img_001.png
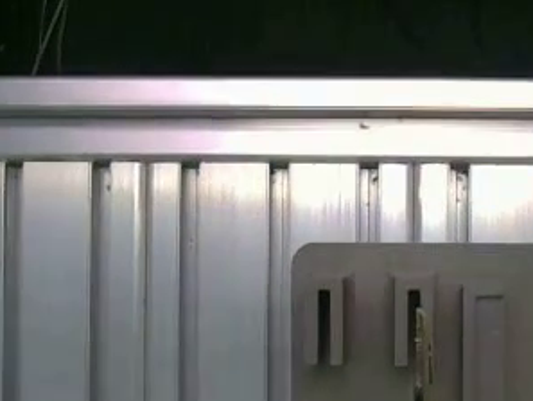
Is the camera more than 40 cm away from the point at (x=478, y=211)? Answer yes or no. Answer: no
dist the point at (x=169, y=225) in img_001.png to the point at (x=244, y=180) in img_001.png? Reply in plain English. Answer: They're about 3.9 cm apart.
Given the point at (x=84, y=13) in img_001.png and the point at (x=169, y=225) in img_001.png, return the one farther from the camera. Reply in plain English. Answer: The farther one is the point at (x=84, y=13) in img_001.png.
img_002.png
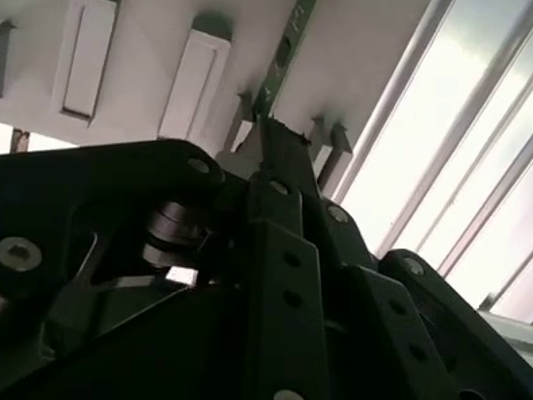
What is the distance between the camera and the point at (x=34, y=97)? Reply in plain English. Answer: Looks like 23.2 cm.
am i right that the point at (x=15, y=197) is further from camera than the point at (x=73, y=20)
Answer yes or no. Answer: no
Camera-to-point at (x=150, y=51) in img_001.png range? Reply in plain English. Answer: It's about 122.1 cm away.
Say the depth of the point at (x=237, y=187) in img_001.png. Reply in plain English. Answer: Approximately 32.5 cm.
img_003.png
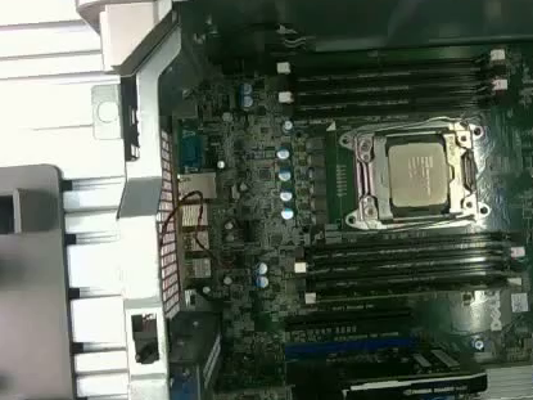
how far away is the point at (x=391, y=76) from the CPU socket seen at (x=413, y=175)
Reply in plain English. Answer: Close to 7.2 cm.
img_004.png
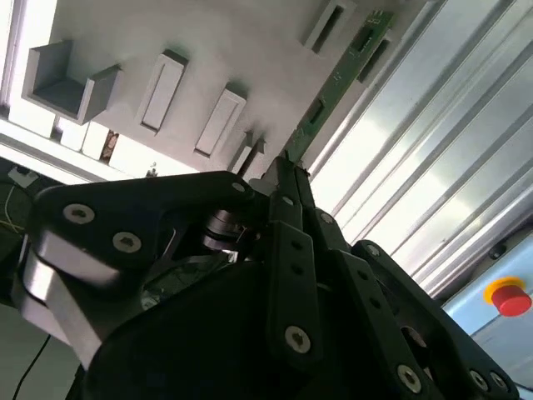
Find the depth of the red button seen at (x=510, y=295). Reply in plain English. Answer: The camera is 29.6 cm from the red button seen at (x=510, y=295).
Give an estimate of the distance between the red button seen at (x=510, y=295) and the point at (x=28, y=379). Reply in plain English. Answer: Around 156.7 cm.
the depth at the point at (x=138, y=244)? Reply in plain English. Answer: Its depth is about 7.5 cm.
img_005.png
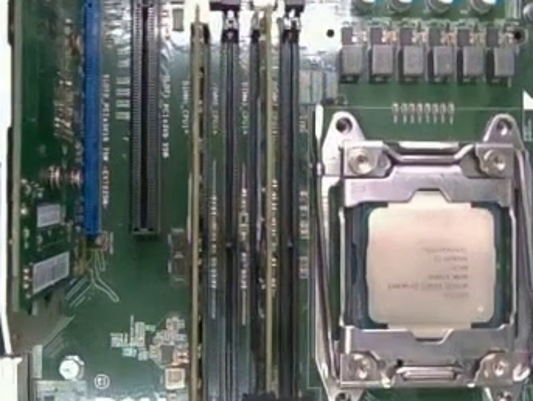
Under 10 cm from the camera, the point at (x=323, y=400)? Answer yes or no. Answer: no
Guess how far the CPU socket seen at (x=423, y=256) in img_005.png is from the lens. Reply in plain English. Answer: 20.9 cm from the camera.
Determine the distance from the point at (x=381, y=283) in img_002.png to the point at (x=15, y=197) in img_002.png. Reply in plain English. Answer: 6.7 cm or so.
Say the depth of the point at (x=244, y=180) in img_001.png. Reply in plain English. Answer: Close to 32.4 cm.
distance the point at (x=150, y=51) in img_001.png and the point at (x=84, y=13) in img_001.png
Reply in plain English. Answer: About 12.5 cm apart.
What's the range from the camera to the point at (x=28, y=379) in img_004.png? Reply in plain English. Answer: It's 122.7 cm away.
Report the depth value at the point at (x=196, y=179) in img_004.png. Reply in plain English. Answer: 11.1 cm.
